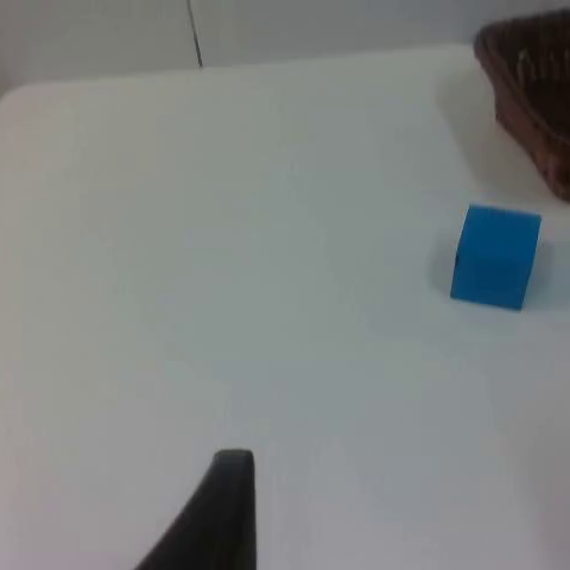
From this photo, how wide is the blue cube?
4.9 cm
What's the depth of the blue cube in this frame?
50.0 cm
